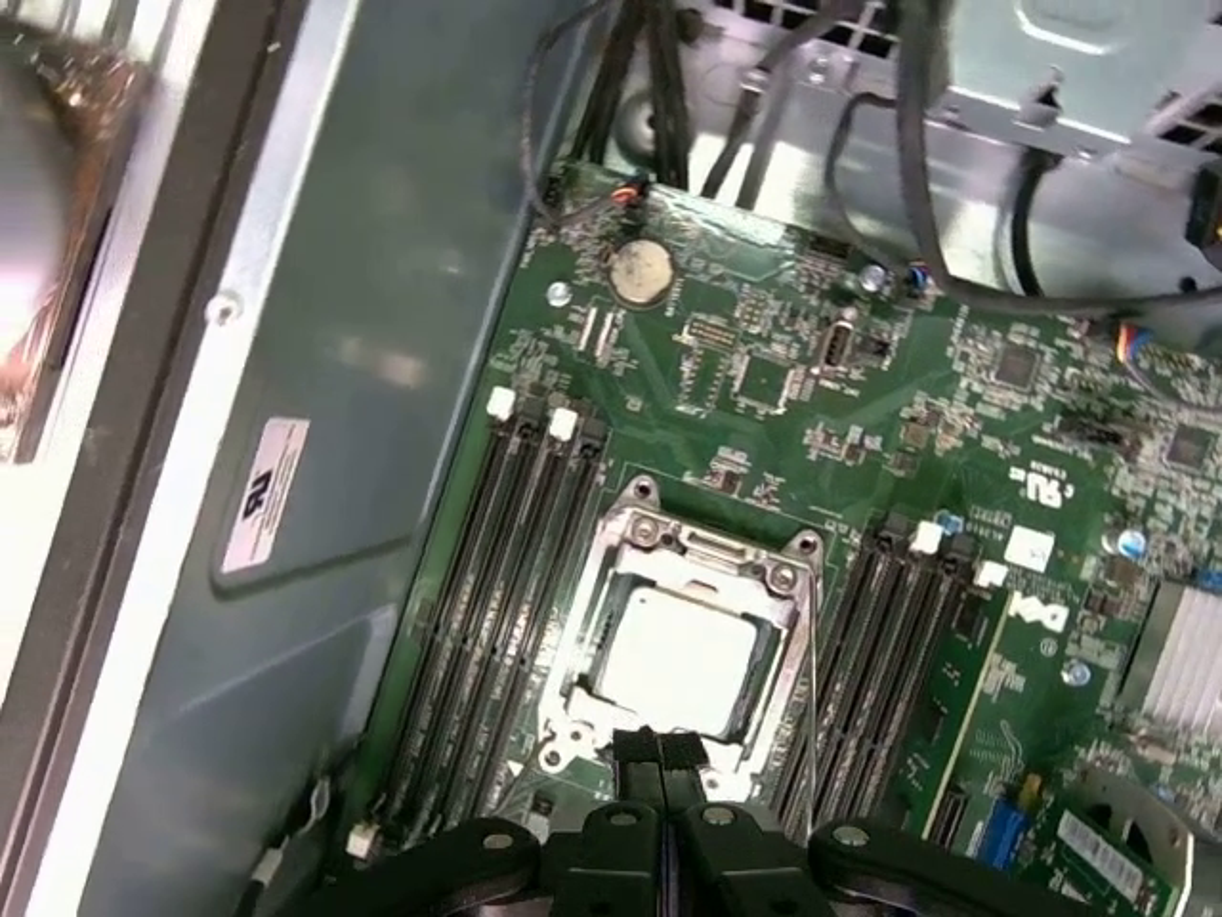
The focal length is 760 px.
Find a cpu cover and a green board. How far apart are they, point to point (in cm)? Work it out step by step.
Cpu cover: at (716, 554), depth ~ 24.0 cm
Green board: at (762, 383), depth ~ 24.5 cm
Difference in the image plane ~ 5.7 cm
Depth difference = 24.5 - 24.0 = 0.5 cm
Total distance = sqrt(difference in the image plane**2 + depth difference**2) = sqrt(5.7**2 + 0.5**2) = 5.7 cm
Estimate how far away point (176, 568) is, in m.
0.105
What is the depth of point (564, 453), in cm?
24.3
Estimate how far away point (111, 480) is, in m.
0.104
